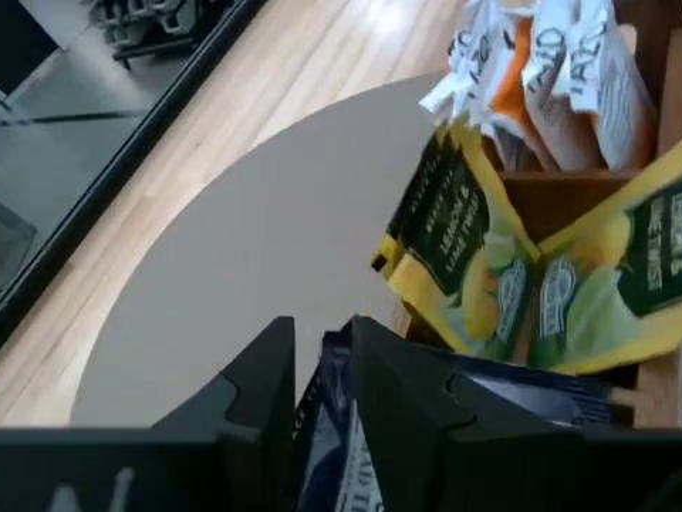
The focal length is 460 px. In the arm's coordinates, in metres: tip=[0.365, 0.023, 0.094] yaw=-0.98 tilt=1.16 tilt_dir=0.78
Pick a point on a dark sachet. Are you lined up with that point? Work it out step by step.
Dark sachet: pixel (331, 406)
Where the gripper would land if it went straight down: (343, 366)
Error right in the picture ≈ -0.005 m
Error up in the picture ≈ -0.009 m
Picture right, in the arm's axes = (cos(yaw), sin(yaw)) = (cos(-0.98), sin(-0.98)) = (0.557, -0.830)
Picture up, in the arm's axes = (-sin(yaw), cos(yaw)) = (0.830, 0.557)
Move = error right * picture right + error up * picture up = -0.005 * (0.557, -0.830) + (-0.009) * (0.830, 0.557) = (-0.010, -0.001) m
Target = tip + move = (0.365, 0.023) + (-0.010, -0.001) = (0.355, 0.022) m
Distance to move = sqrt((-0.010)^2 + (-0.001)^2) = 0.010 m
Lined up (within 0.02 m)? 0.010 < 0.02, so yes
